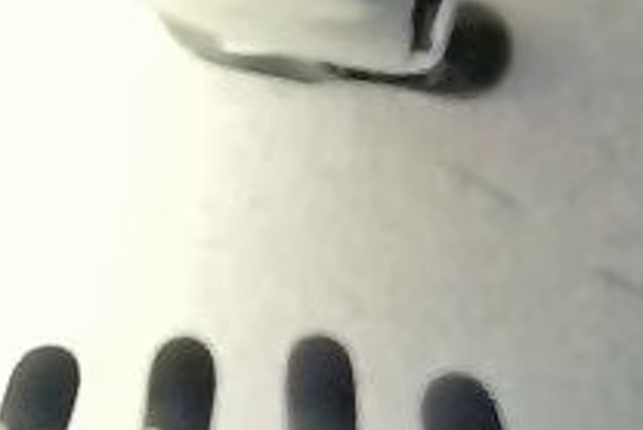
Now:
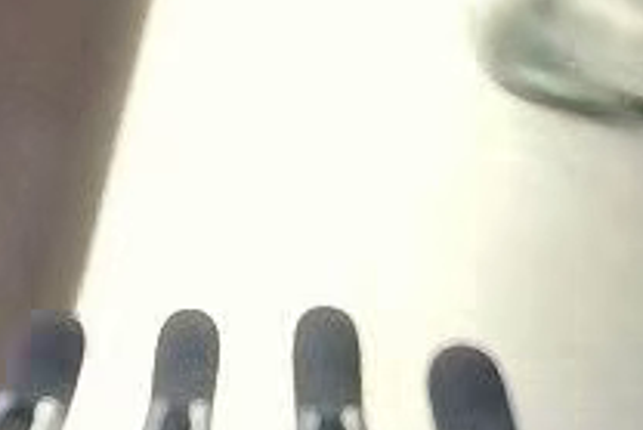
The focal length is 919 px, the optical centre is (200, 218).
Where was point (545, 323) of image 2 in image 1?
[235, 291]
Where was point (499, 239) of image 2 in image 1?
[176, 210]
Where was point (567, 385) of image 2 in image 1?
[265, 351]
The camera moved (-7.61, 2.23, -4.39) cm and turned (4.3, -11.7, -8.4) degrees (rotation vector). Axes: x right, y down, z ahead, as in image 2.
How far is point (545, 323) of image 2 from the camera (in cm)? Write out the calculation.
In image 1: (235, 291)
Lens distortion: small
With the camera's turn undone = (235, 291) rotated by (-4.3, 11.7, 8.4) degrees = (411, 383)
Parallax in x = 411 - 545 = -134 px
Pixels from centre = 411 - 200 = 211 px
Depth = (focal length * move right - pixels from centre * move ahead) / parallax = (919 * (-7.61) - 211 * (-4.39)) / (-134) = (-6993.59 - (-926.29)) / (-134) = -6067.3 / (-134) = 45.3 cm
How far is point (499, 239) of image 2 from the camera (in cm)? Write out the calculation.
In image 1: (176, 210)
Lens distortion: small
With the camera's turn undone = (176, 210) rotated by (-4.3, 11.7, 8.4) degrees = (361, 290)
Parallax in x = 361 - 499 = -138 px
Pixels from centre = 361 - 200 = 161 px
Depth = (focal length * move right - pixels from centre * move ahead) / parallax = (919 * (-7.61) - 161 * (-4.39)) / (-138) = (-6993.59 - (-706.79)) / (-138) = -6286.8 / (-138) = 45.6 cm
